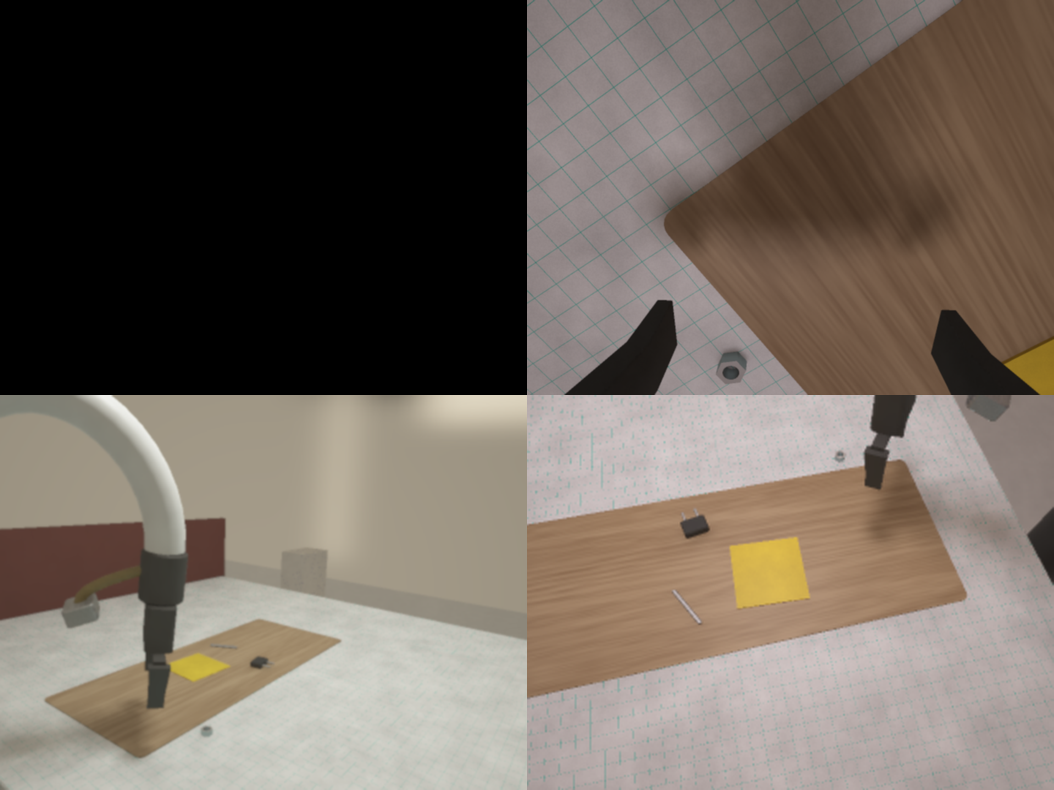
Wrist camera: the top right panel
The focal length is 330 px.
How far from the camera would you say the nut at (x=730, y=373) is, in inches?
approx. 8.3 inches
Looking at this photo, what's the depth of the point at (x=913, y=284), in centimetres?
approx. 20.1 centimetres
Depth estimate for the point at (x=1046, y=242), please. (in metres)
approx. 0.197 metres
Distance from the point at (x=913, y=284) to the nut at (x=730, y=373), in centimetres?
approx. 12.7 centimetres
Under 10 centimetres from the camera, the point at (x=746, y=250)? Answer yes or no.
no
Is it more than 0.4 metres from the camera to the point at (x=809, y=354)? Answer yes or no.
no
